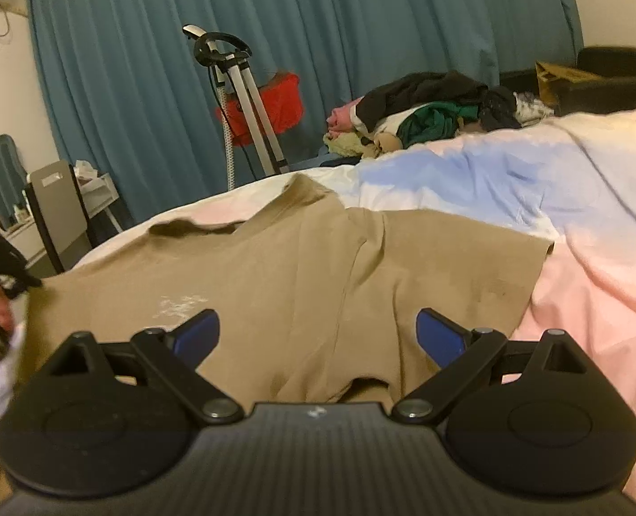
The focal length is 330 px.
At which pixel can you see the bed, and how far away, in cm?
(581, 243), 22.0 cm

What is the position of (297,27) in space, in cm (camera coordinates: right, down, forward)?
(-8.9, -103.2, 122.4)

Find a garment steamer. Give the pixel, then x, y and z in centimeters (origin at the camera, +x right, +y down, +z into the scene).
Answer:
(242, 91), at (-24.1, -52.4, 93.2)

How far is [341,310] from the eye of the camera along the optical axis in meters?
0.244

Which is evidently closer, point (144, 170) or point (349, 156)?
point (349, 156)

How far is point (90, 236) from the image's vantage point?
129.3 cm

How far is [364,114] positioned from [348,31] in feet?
1.713

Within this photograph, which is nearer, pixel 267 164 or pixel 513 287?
pixel 513 287

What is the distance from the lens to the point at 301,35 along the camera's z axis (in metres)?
1.242

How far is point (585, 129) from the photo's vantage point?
38.1 centimetres

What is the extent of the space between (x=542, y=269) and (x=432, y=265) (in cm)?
9.3

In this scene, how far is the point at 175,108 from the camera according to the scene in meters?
1.430

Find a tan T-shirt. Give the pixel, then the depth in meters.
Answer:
(295, 278), 0.289 meters

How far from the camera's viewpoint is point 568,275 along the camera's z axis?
0.644 ft

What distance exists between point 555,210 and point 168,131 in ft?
5.561

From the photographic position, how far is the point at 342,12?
1.188 m

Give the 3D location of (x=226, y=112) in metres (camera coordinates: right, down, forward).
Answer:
(-0.316, -0.500, 1.034)

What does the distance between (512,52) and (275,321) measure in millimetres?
1703

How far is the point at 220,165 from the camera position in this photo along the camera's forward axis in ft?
5.189

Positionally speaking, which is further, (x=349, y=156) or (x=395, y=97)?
(x=349, y=156)
